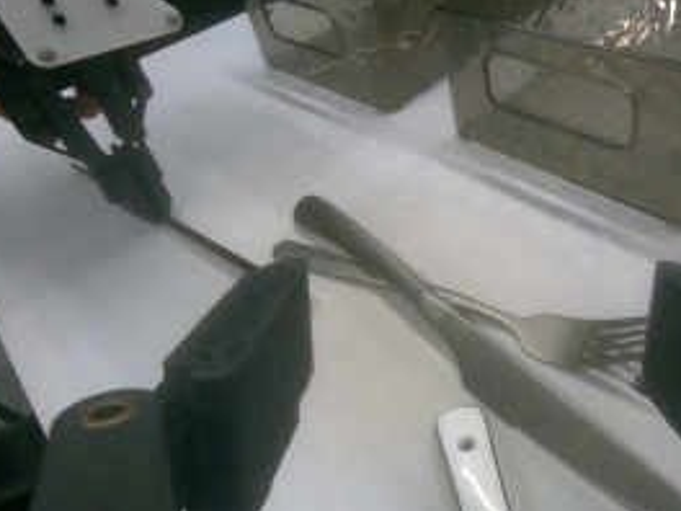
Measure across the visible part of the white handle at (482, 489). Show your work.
Actual size: about 1.4 cm
Edge pixels: (457, 497), (501, 484)
Size in pixels = sqrt((501 - 457)^2 + (497 - 484)^2) = 46 px
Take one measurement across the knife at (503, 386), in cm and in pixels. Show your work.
Actual size: about 2.0 cm
Edge pixels: (488, 406), (523, 364)
Size in pixels = sqrt((523 - 488)^2 + (406 - 364)^2) = 55 px
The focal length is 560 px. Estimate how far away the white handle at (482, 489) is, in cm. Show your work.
Depth = focal length * actual size / size in pixels = 560 * 1.4 / 46 = 17.0 cm
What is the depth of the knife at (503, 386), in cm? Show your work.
Depth = focal length * actual size / size in pixels = 560 * 2.0 / 55 = 20.4 cm
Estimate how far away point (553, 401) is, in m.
0.200
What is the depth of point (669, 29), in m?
0.384
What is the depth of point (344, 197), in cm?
30.8
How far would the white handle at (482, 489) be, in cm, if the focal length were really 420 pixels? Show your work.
Depth = focal length * actual size / size in pixels = 420 * 1.4 / 46 = 12.8 cm
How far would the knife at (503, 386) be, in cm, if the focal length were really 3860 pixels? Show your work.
Depth = focal length * actual size / size in pixels = 3860 * 2.0 / 55 = 140.4 cm
